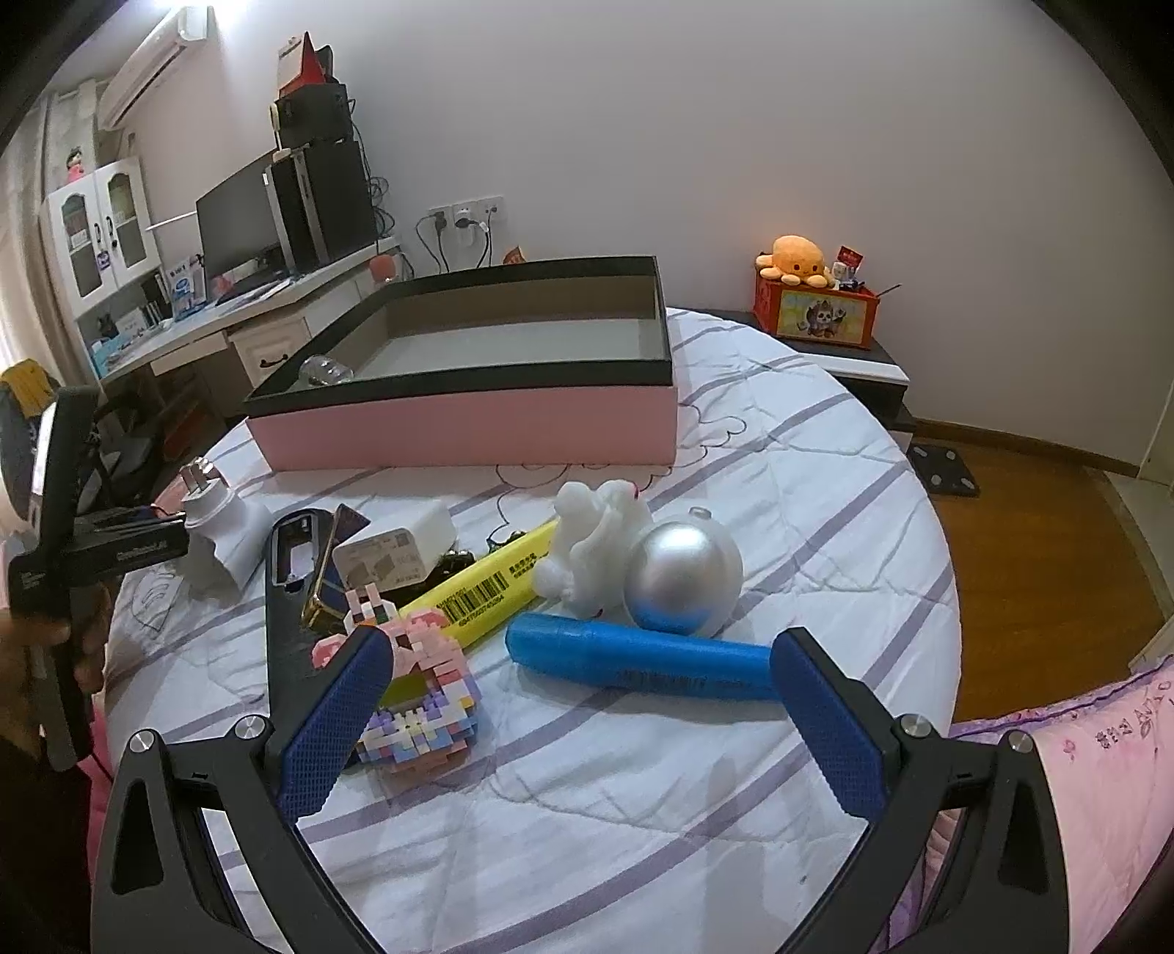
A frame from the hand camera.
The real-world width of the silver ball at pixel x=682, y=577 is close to 1.5 inches.
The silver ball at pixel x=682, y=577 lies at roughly 5.6 inches from the camera.
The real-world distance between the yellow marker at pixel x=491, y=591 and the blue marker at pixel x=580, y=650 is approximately 1.9 inches.
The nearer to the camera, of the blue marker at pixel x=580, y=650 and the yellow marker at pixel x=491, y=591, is the blue marker.
